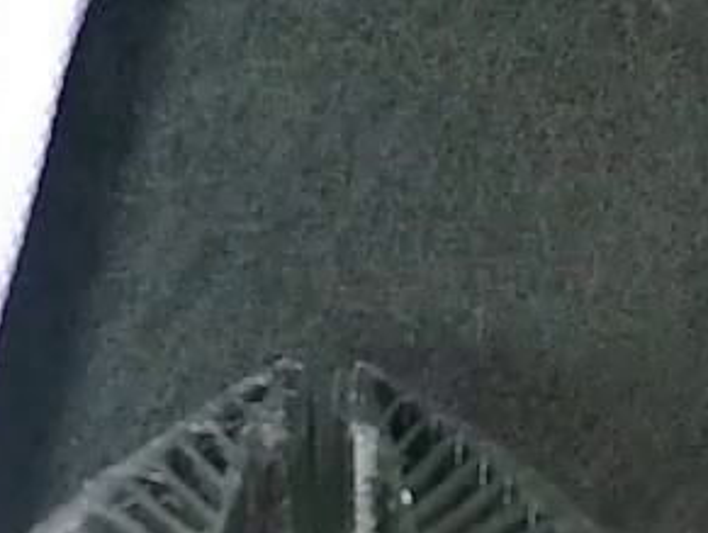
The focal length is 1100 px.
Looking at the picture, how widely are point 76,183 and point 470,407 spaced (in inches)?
2.46

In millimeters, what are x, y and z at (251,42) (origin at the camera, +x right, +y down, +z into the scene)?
(-14, -31, 153)

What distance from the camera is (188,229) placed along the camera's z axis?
151 millimetres

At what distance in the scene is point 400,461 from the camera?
0.400ft

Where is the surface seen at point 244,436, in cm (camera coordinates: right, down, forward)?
(-1.2, 1.9, 12.2)

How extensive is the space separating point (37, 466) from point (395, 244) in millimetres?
56

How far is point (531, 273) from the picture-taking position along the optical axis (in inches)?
6.06

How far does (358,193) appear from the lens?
0.15 metres

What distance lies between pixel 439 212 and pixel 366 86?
21 mm

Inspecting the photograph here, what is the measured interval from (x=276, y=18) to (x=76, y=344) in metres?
0.05

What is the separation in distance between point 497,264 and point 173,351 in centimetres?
4.6

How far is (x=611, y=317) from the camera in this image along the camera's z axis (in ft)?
0.51

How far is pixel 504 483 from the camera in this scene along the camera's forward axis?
0.11 m

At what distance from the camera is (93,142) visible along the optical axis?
0.15 metres

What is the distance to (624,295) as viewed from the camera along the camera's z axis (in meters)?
0.15

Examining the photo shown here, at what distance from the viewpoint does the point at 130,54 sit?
0.15m

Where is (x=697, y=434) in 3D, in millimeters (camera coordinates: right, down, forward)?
(48, 24, 154)

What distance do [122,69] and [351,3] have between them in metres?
0.03
